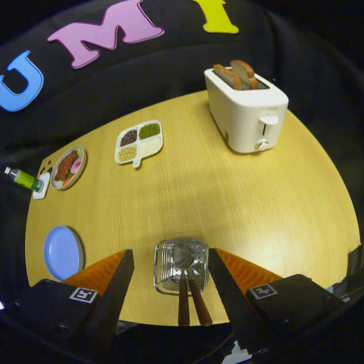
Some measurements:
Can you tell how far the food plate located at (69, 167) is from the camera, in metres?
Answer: 0.528 m
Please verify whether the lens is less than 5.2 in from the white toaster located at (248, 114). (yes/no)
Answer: No
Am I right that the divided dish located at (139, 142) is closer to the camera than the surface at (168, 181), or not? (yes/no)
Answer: No
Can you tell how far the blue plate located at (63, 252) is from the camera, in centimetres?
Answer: 36.1 cm
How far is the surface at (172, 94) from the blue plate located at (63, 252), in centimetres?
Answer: 75.2 cm
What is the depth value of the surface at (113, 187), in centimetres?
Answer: 43.0 cm
